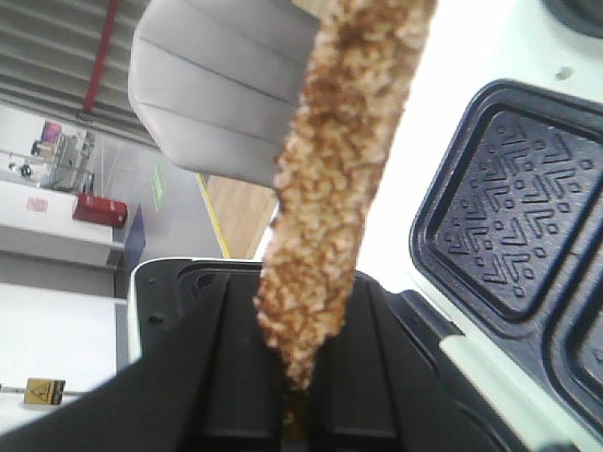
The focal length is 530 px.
Guess how far the surface at (215, 132) is from the lens. I need it in centimetres. Reply in plain English. Answer: That's 138.1 cm.
Guess how far the surface at (383, 42) is from the lens. I need it in centimetres. Reply in plain English. Answer: That's 7.6 cm.
Guess how far the surface at (187, 306) is from the lens. I need it in centimetres. Reply in plain English. Answer: That's 28.7 cm.
Guess how far the surface at (248, 56) is from the lens. I need it in centimetres. Reply in plain English. Answer: That's 132.4 cm.
Guess how far the surface at (240, 25) is from the lens. I need it in centimetres. Reply in plain English. Answer: That's 125.7 cm.
Guess how far the surface at (341, 3) is from the lens. I need it in centimetres. Reply in plain English. Answer: That's 7.7 cm.
